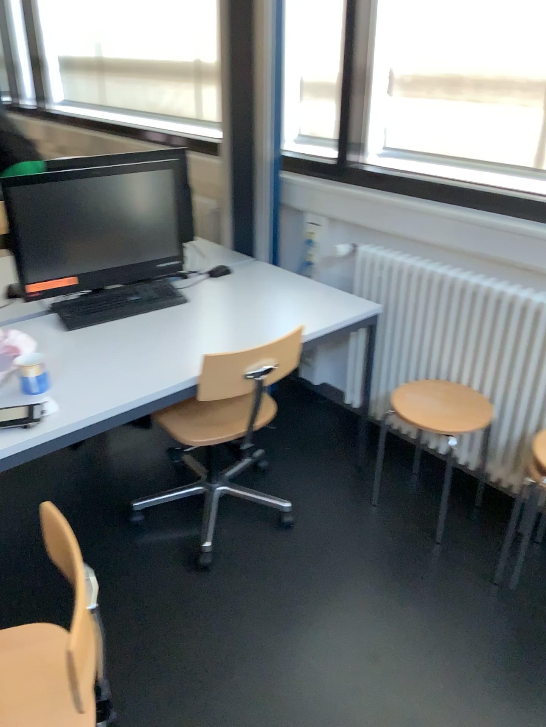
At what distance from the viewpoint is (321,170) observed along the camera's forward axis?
262cm

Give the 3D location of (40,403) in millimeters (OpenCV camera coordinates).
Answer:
(-603, 124, 1571)

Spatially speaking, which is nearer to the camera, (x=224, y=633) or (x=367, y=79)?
(x=224, y=633)

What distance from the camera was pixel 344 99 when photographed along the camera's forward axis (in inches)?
96.7

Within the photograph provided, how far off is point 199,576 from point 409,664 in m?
0.70

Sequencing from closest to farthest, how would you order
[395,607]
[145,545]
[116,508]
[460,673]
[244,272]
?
[460,673]
[395,607]
[145,545]
[116,508]
[244,272]

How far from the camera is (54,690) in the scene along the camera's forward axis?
1196 mm

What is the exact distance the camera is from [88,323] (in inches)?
79.4

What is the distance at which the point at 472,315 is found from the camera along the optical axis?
7.03 ft

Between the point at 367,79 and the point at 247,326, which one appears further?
the point at 367,79

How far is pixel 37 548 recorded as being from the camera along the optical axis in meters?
2.10

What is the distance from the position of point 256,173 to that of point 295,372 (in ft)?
3.48

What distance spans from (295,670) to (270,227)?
5.96 feet

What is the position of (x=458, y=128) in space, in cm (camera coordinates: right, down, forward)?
(71, -88, 232)

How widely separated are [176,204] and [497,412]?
138 centimetres

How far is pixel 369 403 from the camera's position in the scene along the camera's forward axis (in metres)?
2.63

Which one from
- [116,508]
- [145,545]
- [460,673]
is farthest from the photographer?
[116,508]

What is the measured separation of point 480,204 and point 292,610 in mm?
1507

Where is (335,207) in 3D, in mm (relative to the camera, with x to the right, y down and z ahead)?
(268, -625, 2545)

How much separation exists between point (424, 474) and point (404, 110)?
4.92 ft

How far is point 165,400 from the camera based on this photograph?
1707 mm

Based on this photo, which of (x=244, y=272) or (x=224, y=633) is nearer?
(x=224, y=633)

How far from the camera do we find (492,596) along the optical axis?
6.32 feet
